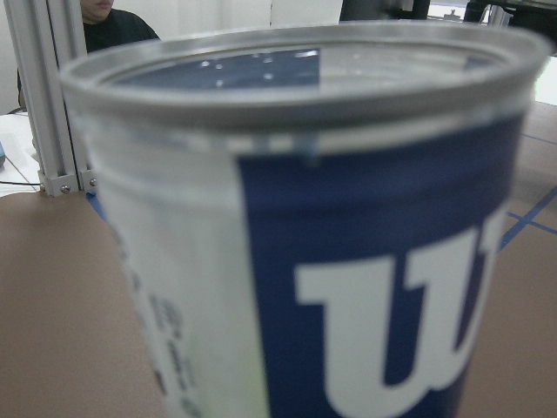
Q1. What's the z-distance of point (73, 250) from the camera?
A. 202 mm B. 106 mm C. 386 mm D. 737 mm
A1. C.

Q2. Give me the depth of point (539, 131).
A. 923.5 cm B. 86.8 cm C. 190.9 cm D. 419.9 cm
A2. B.

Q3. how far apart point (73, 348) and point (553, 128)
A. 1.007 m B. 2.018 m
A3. A.

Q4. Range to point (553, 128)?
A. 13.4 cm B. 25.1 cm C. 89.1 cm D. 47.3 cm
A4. C.

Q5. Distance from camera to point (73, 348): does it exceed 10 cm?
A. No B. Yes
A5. B.

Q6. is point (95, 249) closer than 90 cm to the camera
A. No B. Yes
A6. B.

